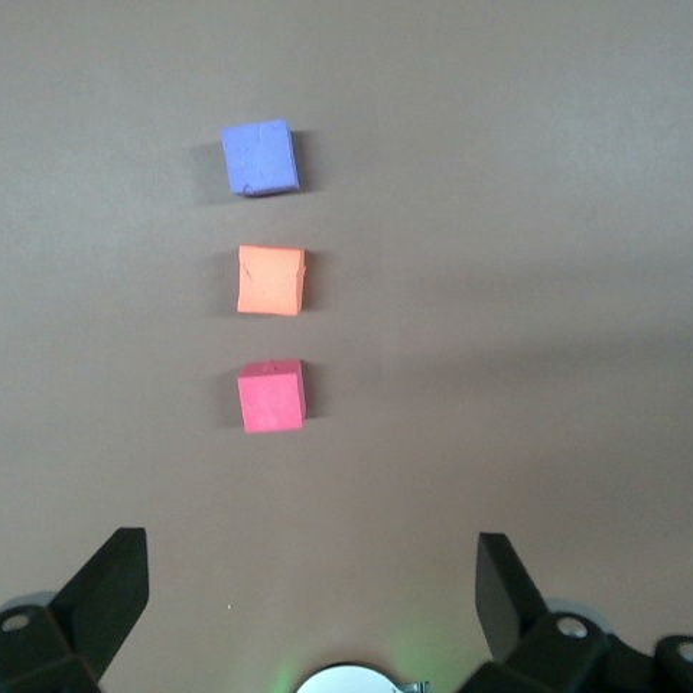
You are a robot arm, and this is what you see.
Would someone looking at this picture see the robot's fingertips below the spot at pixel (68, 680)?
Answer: No.
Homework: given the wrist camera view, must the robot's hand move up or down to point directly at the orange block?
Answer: In the picture, up.
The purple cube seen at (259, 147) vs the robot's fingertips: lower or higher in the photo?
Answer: The purple cube seen at (259, 147) is higher in the photo.
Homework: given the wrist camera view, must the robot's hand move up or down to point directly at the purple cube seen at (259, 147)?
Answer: In the picture, up.
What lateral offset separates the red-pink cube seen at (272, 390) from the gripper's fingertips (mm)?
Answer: About 67 mm to the left, I think.
